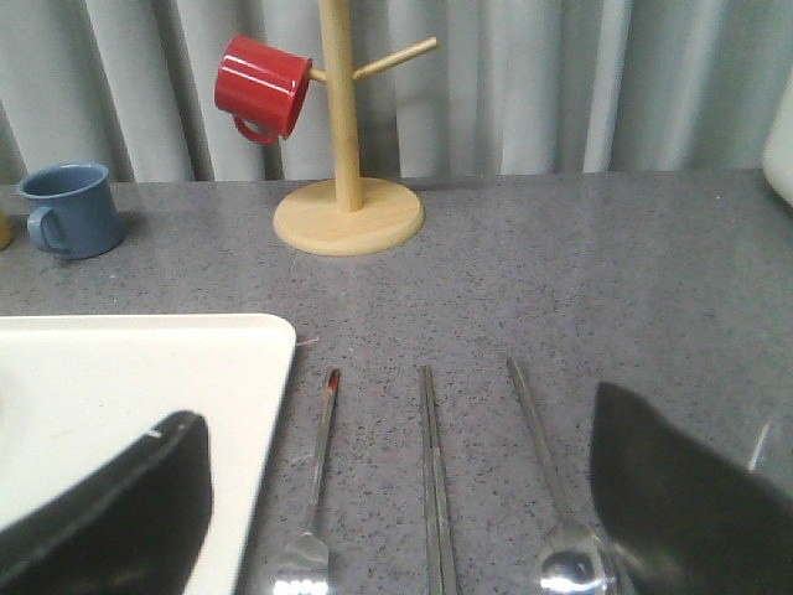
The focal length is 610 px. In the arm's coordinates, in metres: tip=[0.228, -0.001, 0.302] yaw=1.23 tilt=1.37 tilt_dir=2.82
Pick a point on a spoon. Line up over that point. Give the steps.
Spoon: at (571, 562)
Spot straight below the gripper: below the image
Error right in the image ≈ 0.066 m
Error up in the image ≈ 0.101 m
Image right, in the arm's axes = (cos(yaw), sin(yaw)) = (cos(1.23), sin(1.23)) = (0.334, 0.942)
Image up, in the arm's axes = (-sin(yaw), cos(yaw)) = (-0.942, 0.334)
Move = error right × image right + error up × image up = 0.066 × (0.334, 0.942) + 0.101 × (-0.942, 0.334) = (-0.073, 0.096) m
Target = tip + move = (0.228, -0.001) + (-0.073, 0.096) = (0.155, 0.095) m
Length of the move = √((-0.073)² + 0.096²) = 0.121 m
Lined up before moving (within 0.02 m)? 0.121 ≥ 0.02, so no
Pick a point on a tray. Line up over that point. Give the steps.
Tray: at (135, 372)
Spot straight below the gripper: below the image
Error right in the image ≈ -0.199 m
Error up in the image ≈ 0.244 m
Image right, in the arm's axes = (cos(yaw), sin(yaw)) = (cos(1.23), sin(1.23)) = (0.334, 0.942)
Image up, in the arm's axes = (-sin(yaw), cos(yaw)) = (-0.942, 0.334)
Move = error right × image right + error up × image up = -0.199 × (0.334, 0.942) + 0.244 × (-0.942, 0.334) = (-0.296, -0.106) m
Target = tip + move = (0.228, -0.001) + (-0.296, -0.106) = (-0.068, -0.107) m
Length of the move = √((-0.296)² + (-0.106)²) = 0.314 m
Lined up before moving (within 0.02 m)? 0.314 ≥ 0.02, so no
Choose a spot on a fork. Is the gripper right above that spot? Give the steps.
Fork: at (320, 472)
Spot straight below the gripper: below the image
Error right in the image ≈ -0.063 m
Error up in the image ≈ 0.156 m
Image right, in the arm's axes = (cos(yaw), sin(yaw)) = (cos(1.23), sin(1.23)) = (0.334, 0.942)
Image up, in the arm's axes = (-sin(yaw), cos(yaw)) = (-0.942, 0.334)
Move = error right × image right + error up × image up = -0.063 × (0.334, 0.942) + 0.156 × (-0.942, 0.334) = (-0.168, -0.007) m
Target = tip + move = (0.228, -0.001) + (-0.168, -0.007) = (0.060, -0.008) m
Length of the move = √((-0.168)² + (-0.007)²) = 0.168 m
Lined up (within 0.02 m)? 0.168 ≥ 0.02, so no
